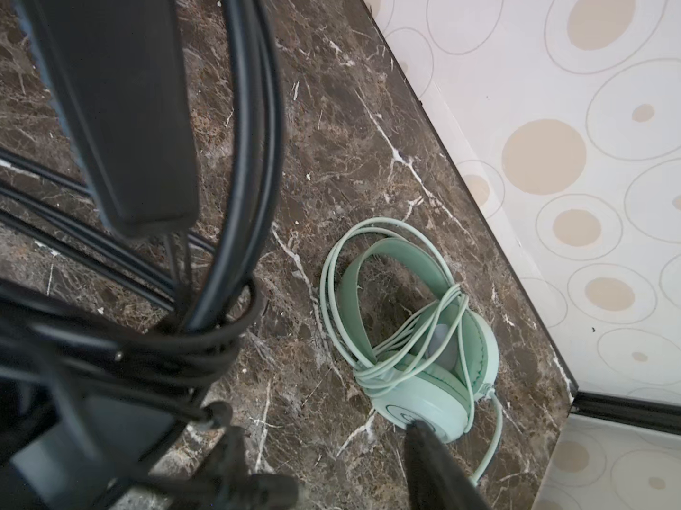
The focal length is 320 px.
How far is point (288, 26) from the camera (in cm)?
40.3
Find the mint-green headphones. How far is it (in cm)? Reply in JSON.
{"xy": [430, 388], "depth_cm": 29.1}
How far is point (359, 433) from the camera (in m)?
0.350
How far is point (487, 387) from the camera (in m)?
0.322
